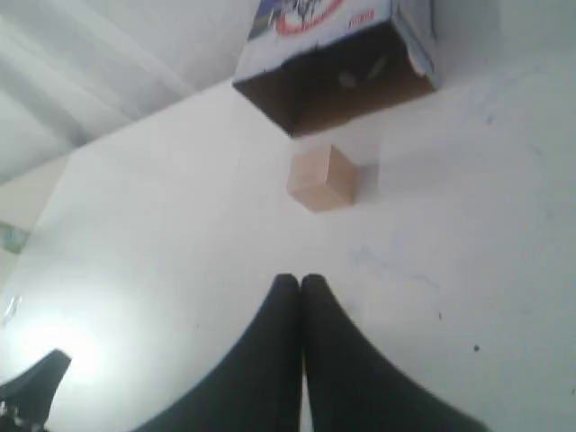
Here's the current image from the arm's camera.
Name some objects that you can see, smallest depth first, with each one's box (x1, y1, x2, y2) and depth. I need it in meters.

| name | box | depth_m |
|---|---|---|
| open cardboard box | [233, 0, 438, 137] | 0.500 |
| wooden block | [288, 145, 357, 212] | 0.515 |

